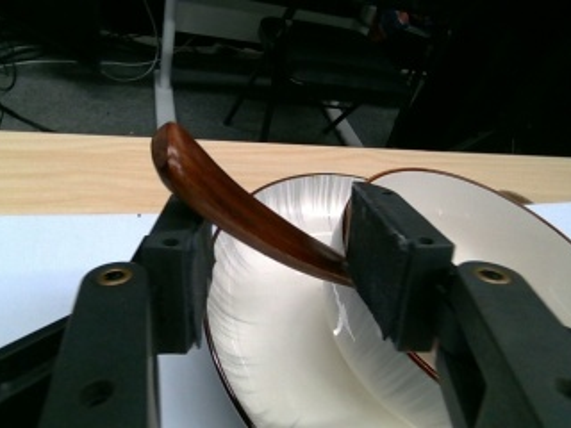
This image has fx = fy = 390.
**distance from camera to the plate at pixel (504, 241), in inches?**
The depth is 7.3 in.

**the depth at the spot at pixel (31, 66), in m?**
Roughly 1.436 m from the viewpoint.

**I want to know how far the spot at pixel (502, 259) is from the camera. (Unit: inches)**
It's roughly 7.2 in from the lens.

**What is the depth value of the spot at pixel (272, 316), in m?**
Maybe 0.181 m.

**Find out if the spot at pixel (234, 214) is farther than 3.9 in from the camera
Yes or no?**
no

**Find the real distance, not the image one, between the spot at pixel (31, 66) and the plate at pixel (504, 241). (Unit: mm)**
Just about 1764 mm.

